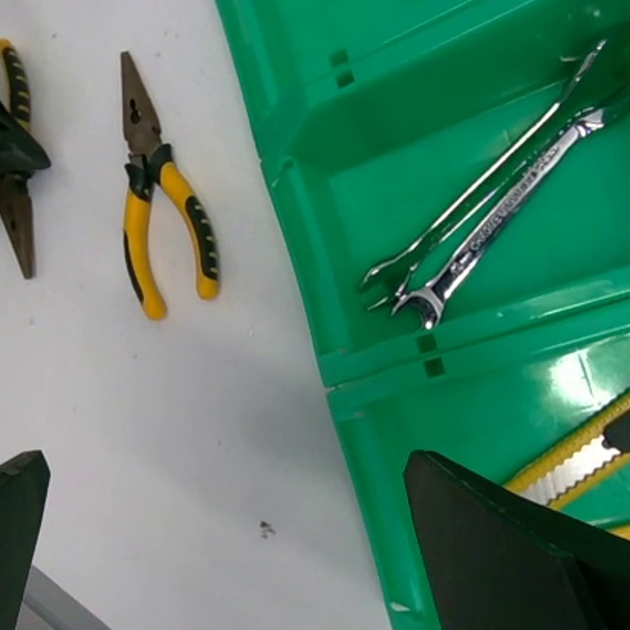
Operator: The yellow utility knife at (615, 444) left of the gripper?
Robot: no
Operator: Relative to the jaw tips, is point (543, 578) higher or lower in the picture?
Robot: lower
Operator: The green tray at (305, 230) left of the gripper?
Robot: no
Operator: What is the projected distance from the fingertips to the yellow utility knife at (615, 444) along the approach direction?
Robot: 6.6 cm
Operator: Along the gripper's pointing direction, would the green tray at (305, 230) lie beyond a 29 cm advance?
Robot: no
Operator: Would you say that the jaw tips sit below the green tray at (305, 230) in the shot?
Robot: yes
